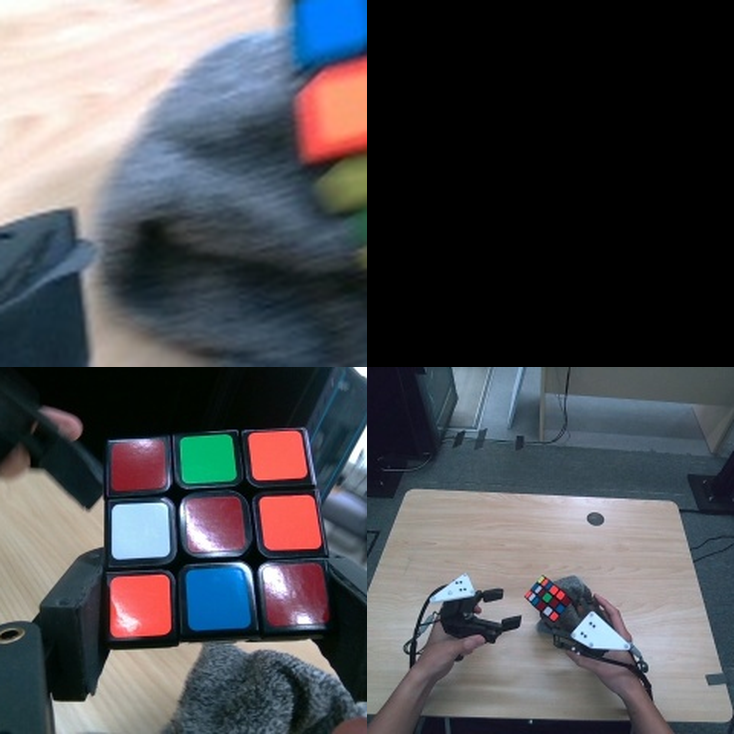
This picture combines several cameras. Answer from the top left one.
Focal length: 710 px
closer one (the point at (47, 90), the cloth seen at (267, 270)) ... the cloth seen at (267, 270)
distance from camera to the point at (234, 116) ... 0.21 metres
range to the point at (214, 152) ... 0.21 metres
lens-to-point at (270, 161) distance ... 0.21 metres
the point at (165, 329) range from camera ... 0.24 metres
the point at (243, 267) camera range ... 0.23 metres
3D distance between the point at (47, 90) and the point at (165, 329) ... 0.14 metres
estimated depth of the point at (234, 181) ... 0.21 metres
